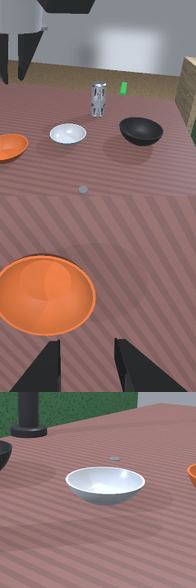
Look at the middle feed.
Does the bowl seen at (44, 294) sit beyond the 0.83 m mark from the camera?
No.
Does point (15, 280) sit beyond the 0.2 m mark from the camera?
Yes.
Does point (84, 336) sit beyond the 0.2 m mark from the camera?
Yes.
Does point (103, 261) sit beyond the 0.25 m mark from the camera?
Yes.
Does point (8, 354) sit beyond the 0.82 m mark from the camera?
No.
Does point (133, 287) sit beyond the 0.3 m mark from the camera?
Yes.
